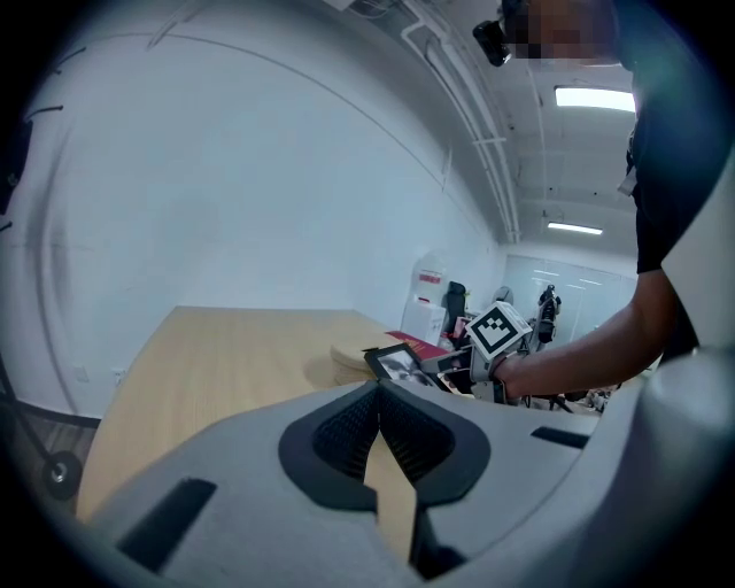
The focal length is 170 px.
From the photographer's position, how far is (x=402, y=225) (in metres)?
1.377

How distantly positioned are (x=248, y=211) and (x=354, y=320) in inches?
30.14

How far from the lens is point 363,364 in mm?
350

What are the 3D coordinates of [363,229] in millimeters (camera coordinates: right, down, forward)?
(-68, -454, 1124)

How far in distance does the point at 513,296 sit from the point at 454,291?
10.542 ft

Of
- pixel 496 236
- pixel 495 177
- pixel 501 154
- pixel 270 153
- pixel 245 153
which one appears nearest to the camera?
pixel 245 153

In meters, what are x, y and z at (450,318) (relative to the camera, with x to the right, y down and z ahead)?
(0.999, 0.290, 2.135)

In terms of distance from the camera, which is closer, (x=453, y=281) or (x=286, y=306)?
(x=286, y=306)

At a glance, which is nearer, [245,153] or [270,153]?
[245,153]

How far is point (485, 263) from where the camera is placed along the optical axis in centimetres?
339.8

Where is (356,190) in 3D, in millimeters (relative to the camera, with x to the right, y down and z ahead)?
(-109, -685, 1014)

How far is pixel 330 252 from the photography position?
1004 mm

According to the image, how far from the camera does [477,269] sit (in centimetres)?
302.9

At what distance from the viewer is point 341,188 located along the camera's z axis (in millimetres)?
947

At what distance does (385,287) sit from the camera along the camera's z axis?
4.600ft

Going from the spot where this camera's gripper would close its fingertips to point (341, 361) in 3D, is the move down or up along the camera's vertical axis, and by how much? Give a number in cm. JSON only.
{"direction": "down", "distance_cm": 8.8}

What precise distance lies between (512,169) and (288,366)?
12.881 feet

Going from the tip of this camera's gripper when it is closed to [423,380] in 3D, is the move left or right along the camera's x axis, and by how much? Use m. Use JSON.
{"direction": "right", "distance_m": 0.087}

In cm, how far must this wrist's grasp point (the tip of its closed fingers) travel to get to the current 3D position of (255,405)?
30.9

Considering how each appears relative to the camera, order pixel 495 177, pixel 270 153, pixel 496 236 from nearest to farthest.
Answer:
pixel 270 153, pixel 495 177, pixel 496 236

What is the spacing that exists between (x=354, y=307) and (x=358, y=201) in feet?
2.360

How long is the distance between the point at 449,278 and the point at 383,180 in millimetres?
1568

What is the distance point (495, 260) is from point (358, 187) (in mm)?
4591

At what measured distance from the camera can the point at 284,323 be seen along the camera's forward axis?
0.692 m

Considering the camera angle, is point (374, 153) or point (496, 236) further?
point (496, 236)

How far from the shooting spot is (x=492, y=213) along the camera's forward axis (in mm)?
3292

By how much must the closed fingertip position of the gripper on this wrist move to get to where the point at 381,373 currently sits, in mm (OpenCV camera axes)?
(7, 88, 190)
